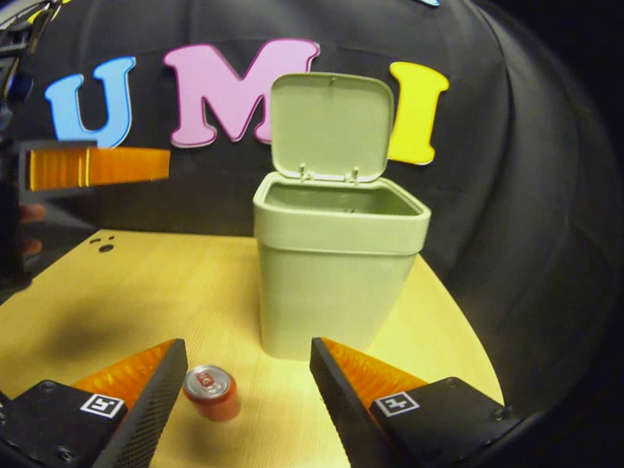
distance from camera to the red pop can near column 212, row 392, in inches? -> 7.8
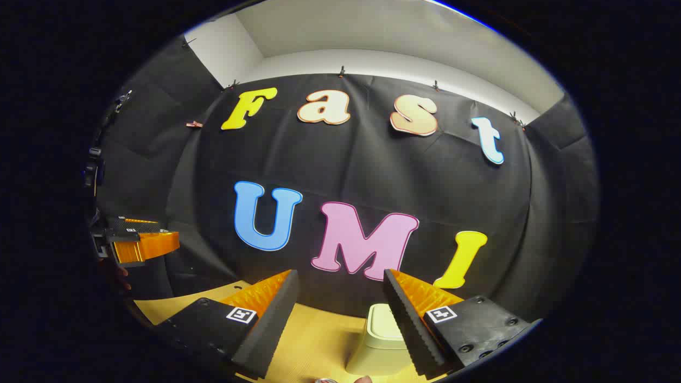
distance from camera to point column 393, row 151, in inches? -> 24.1
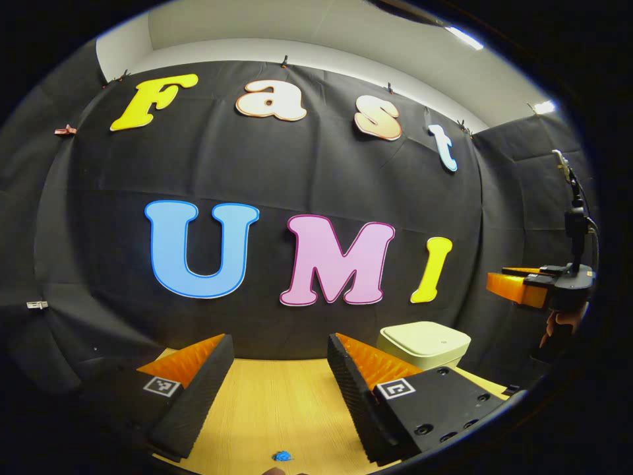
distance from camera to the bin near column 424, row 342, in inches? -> 16.0
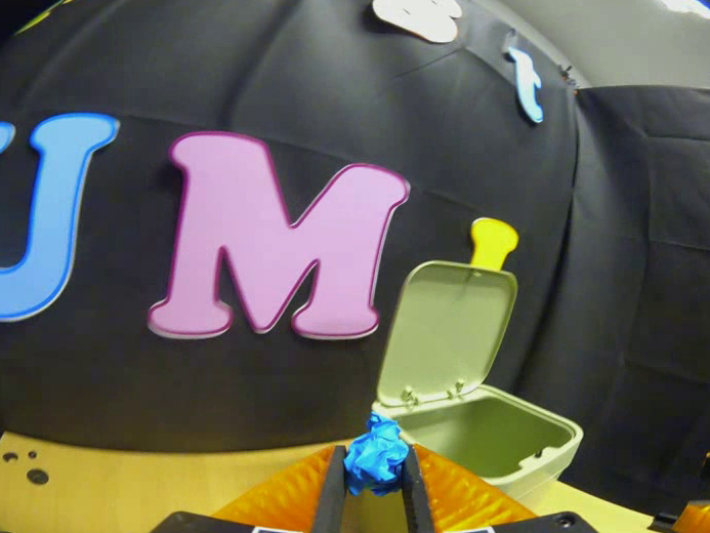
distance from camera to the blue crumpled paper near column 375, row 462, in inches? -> 4.3
